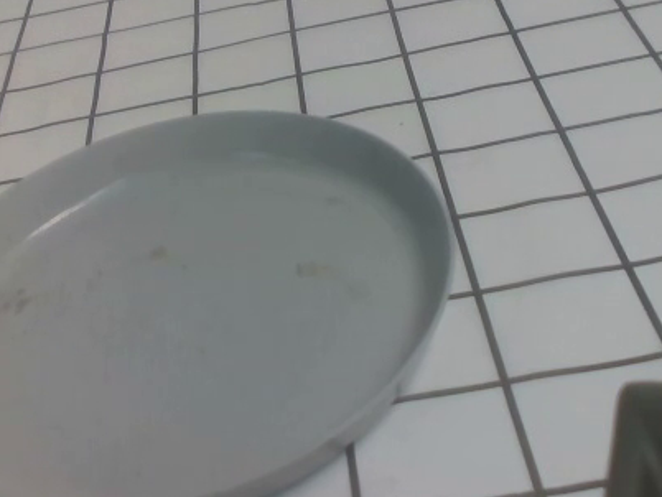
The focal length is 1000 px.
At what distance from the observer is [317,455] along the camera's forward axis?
0.904 feet

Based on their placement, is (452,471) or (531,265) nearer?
(452,471)

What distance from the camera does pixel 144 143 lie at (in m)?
0.40

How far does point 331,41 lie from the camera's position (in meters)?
0.48

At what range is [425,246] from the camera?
1.111ft

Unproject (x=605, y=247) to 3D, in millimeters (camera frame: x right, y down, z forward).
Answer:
(91, 0, 334)

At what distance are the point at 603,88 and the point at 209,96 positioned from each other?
0.566ft

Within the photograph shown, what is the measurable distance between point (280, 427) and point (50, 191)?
15.4 centimetres

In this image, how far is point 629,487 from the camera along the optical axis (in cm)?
11.4

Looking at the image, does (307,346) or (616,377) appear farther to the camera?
(307,346)

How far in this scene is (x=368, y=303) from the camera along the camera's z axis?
329mm

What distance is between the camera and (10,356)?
13.40 inches

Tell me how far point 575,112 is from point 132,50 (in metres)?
0.23

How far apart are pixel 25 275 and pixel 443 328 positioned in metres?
0.16

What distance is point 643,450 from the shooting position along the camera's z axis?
10.8 centimetres

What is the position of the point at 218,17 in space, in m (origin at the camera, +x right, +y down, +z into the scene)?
(-0.058, -0.119, 0.518)

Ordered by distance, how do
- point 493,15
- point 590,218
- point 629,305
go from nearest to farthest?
point 629,305
point 590,218
point 493,15

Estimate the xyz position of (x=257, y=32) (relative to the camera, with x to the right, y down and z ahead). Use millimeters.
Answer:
(-36, -107, 497)

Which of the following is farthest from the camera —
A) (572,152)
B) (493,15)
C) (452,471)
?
(493,15)

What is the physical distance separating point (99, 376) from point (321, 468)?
0.09 metres

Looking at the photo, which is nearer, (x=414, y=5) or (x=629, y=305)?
(x=629, y=305)

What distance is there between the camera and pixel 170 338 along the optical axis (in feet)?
1.09

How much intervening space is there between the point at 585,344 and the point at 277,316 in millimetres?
99
